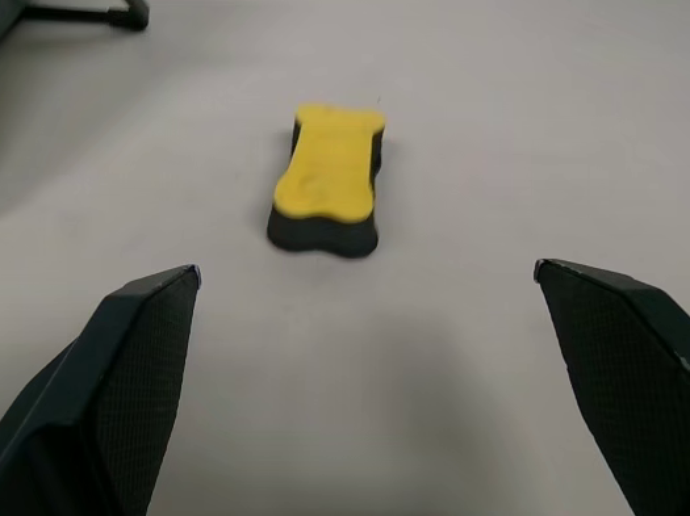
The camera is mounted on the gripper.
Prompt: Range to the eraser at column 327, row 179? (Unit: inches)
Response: about 6.8 inches

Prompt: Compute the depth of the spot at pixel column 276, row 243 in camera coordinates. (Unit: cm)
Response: about 16.9 centimeters

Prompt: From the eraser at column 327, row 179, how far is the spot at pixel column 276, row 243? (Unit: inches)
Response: about 1.1 inches

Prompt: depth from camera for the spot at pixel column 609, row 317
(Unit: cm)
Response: about 8.1 centimeters

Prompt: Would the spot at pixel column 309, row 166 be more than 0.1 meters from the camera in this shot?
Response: yes

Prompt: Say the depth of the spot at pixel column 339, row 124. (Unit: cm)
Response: about 19.2 centimeters

